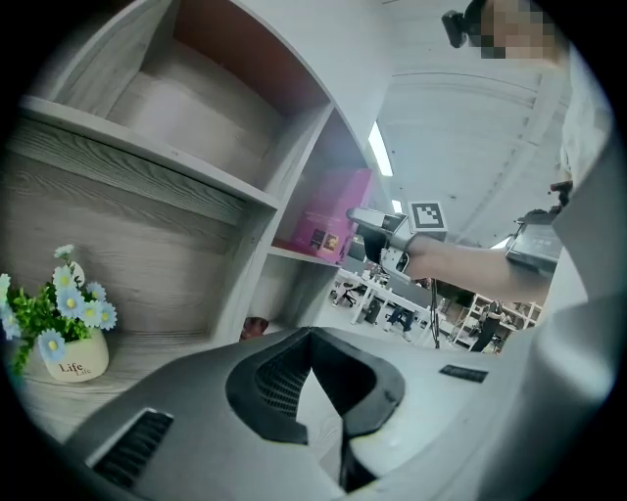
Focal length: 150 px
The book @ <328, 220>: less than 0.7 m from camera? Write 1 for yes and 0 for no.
1
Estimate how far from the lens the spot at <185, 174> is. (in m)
Close to 0.166 m.
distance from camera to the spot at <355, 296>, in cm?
Maybe 340.9 cm.
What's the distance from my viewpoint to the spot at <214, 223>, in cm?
Approximately 25.0 cm.
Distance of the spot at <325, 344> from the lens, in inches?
It's about 3.1 in away.
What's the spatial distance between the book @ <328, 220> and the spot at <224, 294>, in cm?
Roughly 28.7 cm.
